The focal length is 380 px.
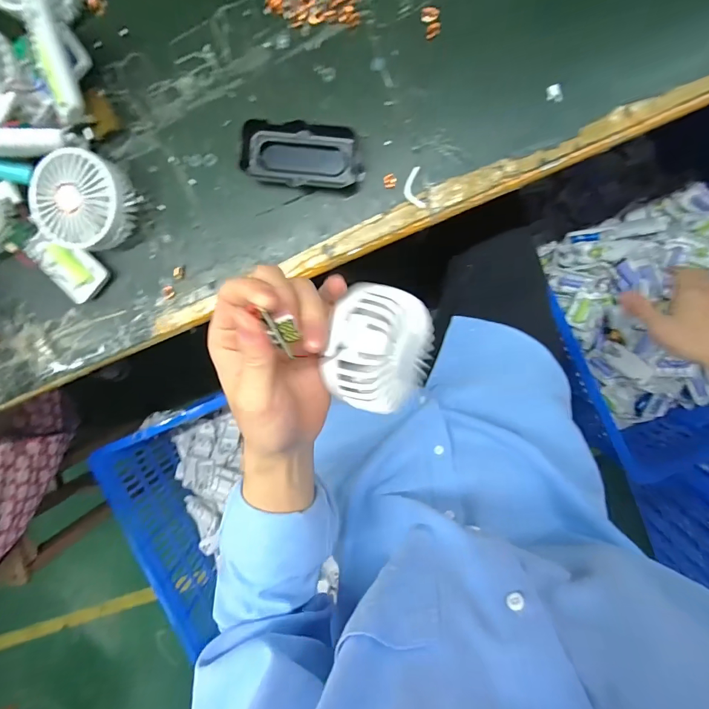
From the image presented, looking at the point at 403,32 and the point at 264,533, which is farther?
the point at 403,32

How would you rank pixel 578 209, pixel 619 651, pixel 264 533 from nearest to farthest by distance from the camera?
pixel 619 651 < pixel 264 533 < pixel 578 209

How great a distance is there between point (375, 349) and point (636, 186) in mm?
869

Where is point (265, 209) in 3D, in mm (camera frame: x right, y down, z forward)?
(-87, -141, 371)

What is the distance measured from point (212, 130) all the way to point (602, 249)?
700 mm

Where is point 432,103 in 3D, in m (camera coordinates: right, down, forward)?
(0.070, -0.226, 0.345)

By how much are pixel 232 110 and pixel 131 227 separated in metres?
0.151

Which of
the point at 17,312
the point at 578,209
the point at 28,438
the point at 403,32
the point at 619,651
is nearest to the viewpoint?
the point at 619,651

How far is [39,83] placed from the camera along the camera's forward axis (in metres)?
0.332

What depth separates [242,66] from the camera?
0.355 metres

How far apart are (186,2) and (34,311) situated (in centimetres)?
34.9

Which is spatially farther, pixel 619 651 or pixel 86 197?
pixel 86 197

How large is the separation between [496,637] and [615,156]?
0.923 m

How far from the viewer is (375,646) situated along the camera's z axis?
0.255 m

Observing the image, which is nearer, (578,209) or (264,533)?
(264,533)

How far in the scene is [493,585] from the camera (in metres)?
0.259

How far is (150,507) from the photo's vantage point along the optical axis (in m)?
0.862

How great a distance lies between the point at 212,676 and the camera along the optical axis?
0.272m

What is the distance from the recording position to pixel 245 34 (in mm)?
349

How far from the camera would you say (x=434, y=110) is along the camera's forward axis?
1.141 feet

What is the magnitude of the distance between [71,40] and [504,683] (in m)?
0.570

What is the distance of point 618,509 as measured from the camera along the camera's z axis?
1.037 m

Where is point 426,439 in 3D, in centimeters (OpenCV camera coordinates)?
(8.6, 10.3, 46.2)
